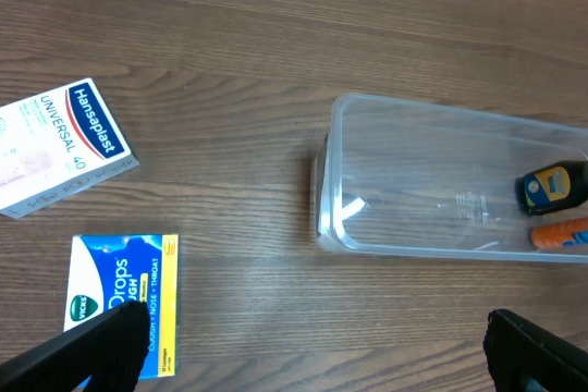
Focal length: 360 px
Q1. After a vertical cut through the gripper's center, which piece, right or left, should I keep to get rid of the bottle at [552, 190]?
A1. left

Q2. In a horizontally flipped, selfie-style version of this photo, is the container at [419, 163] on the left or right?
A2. left

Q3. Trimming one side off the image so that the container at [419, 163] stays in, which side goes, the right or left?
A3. left

